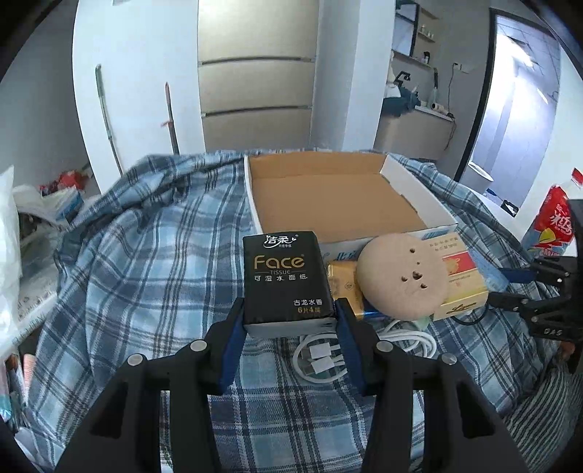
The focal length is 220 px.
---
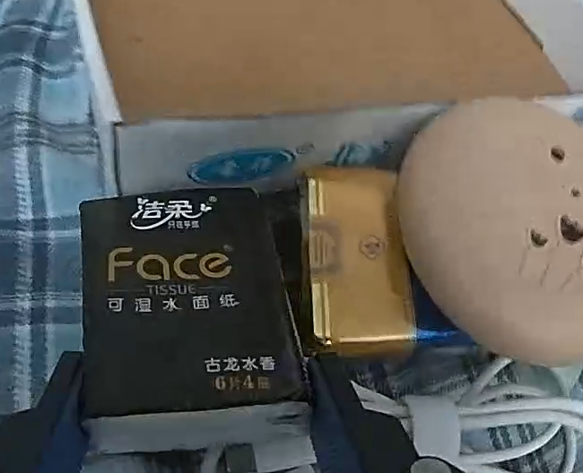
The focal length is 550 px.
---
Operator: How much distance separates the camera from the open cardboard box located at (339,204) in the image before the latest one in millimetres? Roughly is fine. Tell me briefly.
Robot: About 296 mm from the camera.
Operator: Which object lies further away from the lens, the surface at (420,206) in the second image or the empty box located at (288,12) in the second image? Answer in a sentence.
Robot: The more distant is the empty box located at (288,12) in the second image.
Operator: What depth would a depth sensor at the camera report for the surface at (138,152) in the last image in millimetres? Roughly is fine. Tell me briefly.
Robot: Roughly 139 mm.
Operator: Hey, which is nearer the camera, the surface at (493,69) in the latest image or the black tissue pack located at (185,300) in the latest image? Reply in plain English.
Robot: Going with the black tissue pack located at (185,300) in the latest image.
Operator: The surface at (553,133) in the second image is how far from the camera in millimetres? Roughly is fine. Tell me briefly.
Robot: Roughly 154 mm.
